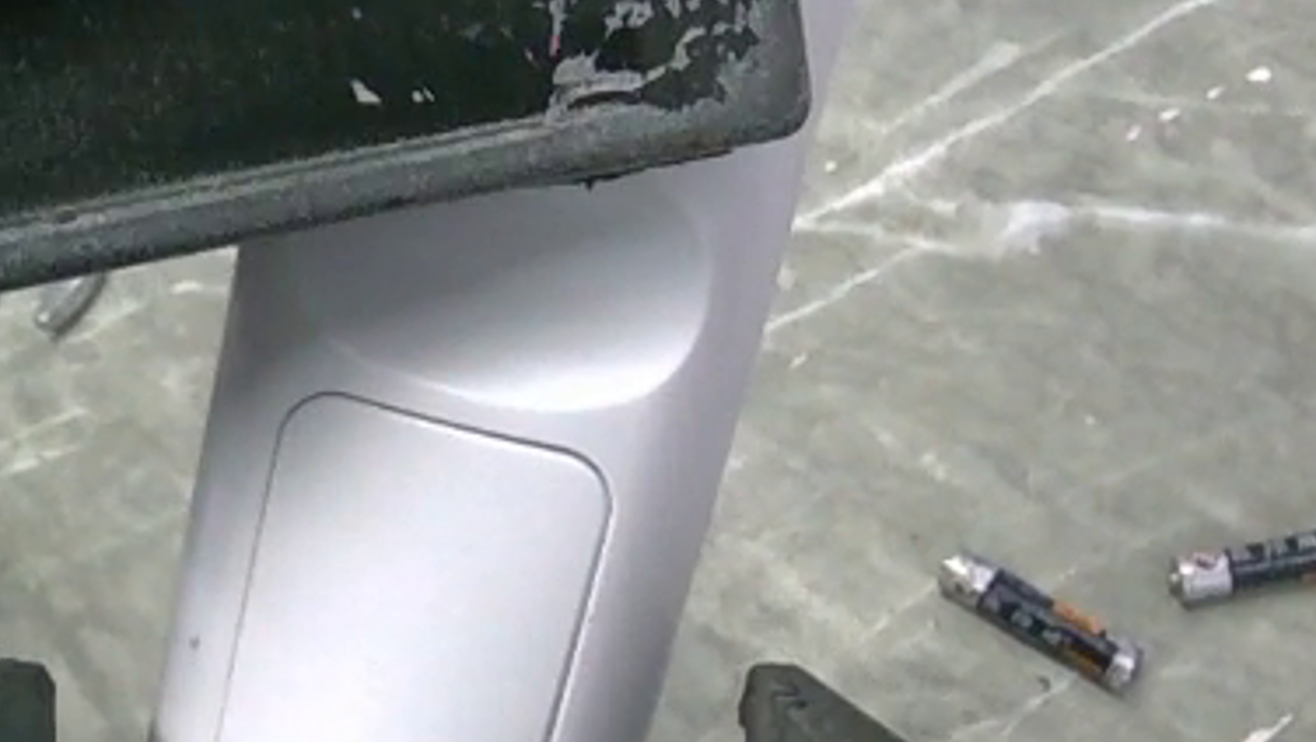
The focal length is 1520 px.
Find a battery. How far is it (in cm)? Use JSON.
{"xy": [1002, 596], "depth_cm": 31.5}
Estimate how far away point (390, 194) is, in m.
0.106
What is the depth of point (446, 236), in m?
0.118
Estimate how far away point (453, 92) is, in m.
0.106
